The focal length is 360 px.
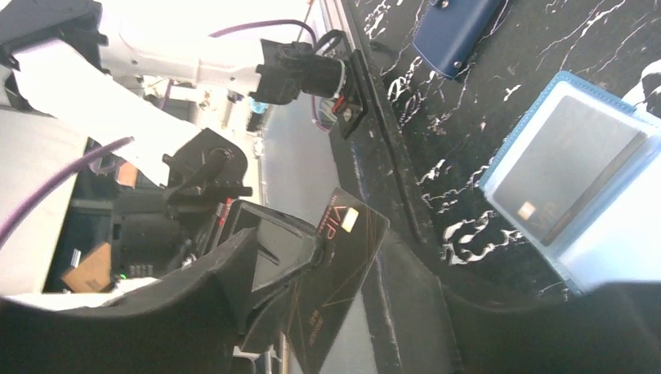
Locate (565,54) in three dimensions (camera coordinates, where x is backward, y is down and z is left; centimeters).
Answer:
(-24.7, -9.3, -16.4)

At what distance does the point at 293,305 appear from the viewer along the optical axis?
0.660 ft

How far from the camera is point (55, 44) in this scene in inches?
13.91

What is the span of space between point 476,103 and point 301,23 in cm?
53.2

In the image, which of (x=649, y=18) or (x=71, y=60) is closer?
(x=649, y=18)

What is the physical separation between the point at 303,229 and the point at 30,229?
9.248 feet

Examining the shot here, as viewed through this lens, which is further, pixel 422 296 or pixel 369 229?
pixel 369 229

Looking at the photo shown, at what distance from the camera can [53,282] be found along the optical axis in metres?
2.21

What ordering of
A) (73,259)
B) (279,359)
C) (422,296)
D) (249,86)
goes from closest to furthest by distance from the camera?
(422,296) → (249,86) → (279,359) → (73,259)

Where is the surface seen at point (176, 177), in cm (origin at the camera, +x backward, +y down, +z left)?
(-33.7, -0.9, 14.8)

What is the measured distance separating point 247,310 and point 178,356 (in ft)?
0.19

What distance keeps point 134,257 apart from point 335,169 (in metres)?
0.35

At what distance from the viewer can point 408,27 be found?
1.408 feet

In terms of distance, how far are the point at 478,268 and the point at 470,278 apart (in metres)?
0.23

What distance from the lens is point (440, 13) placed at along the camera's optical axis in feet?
1.12

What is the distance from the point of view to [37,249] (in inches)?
87.39

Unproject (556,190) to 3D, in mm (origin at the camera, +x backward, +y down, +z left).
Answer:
(-228, 2, -145)

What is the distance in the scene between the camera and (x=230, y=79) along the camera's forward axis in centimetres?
47.8

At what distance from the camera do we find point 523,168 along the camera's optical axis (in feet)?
0.82

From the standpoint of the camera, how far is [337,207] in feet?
0.60

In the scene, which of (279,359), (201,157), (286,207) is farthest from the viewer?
(286,207)

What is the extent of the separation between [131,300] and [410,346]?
76mm

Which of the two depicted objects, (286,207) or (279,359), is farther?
(286,207)
